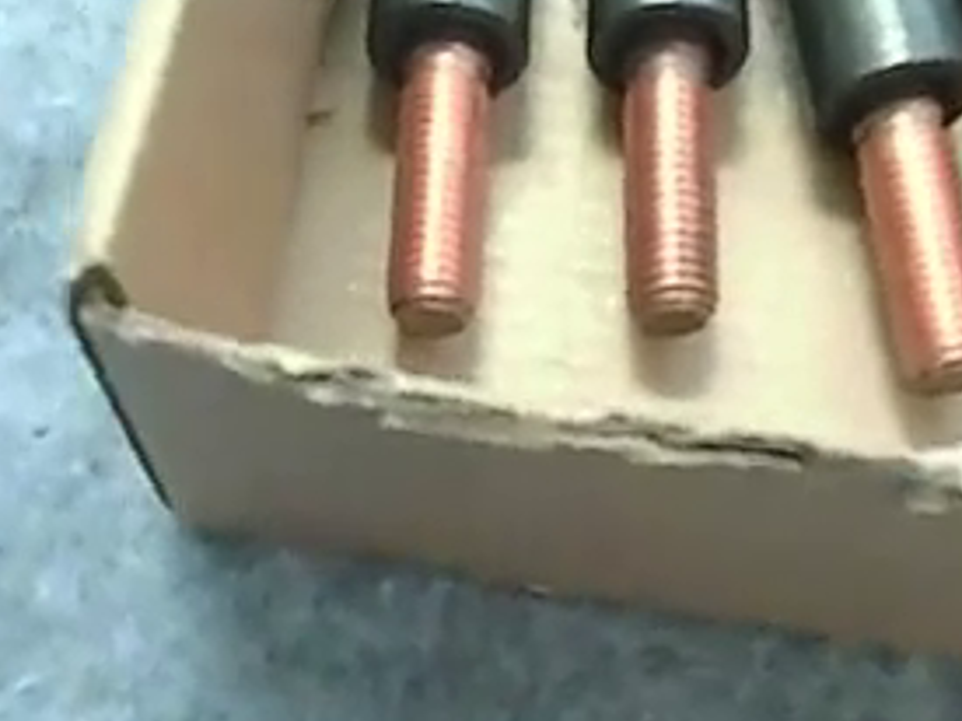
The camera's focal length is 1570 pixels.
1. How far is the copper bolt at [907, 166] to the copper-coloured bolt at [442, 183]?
49 millimeters.
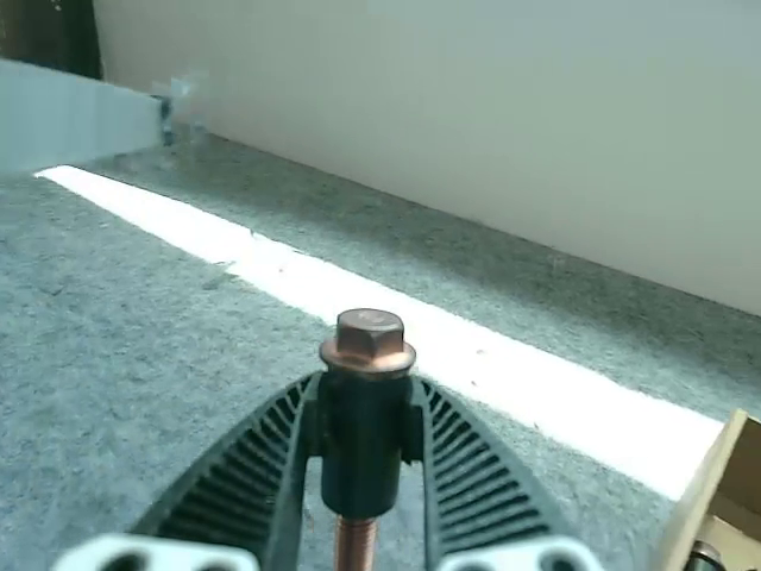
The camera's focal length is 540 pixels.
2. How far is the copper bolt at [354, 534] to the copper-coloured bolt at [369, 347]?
47 millimeters.
